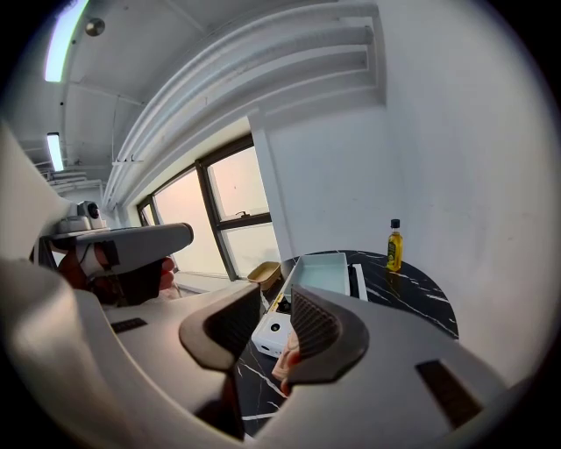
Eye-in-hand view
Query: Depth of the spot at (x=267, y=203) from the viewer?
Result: 105.5 centimeters.
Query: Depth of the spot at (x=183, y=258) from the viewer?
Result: 222.1 centimeters.
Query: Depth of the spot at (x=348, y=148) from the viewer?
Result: 80.1 centimeters.
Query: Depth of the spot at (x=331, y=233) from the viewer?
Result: 98.1 centimeters.
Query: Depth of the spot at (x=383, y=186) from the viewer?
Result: 78.0 centimeters.
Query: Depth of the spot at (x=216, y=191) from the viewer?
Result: 158.7 centimeters.
